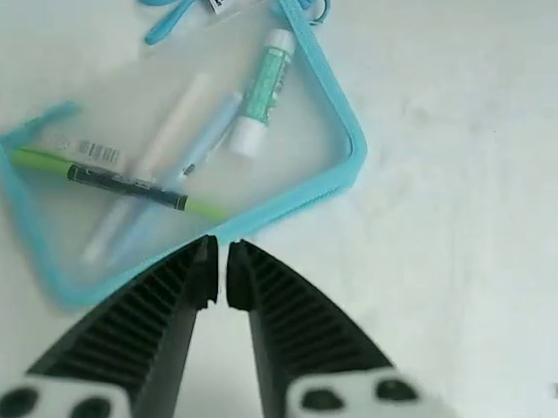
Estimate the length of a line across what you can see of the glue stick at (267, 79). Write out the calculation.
Real span ≈ 8.9 cm
Opposite edges: (241, 153), (286, 30)
Span in the image = √((286 − 241)² + (153 − 30)²) = 131 px
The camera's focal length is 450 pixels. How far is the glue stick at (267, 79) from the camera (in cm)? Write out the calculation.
Distance from the camera = focal length × real span ÷ span in the image = 450 × 8.9 ÷ 131 = 30.6 cm
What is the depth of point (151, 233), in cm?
29.5
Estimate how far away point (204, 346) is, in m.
0.281
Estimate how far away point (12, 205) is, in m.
0.302
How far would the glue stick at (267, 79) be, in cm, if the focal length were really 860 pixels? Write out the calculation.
Distance from the camera = focal length × real span ÷ span in the image = 860 × 8.9 ÷ 131 = 58.4 cm
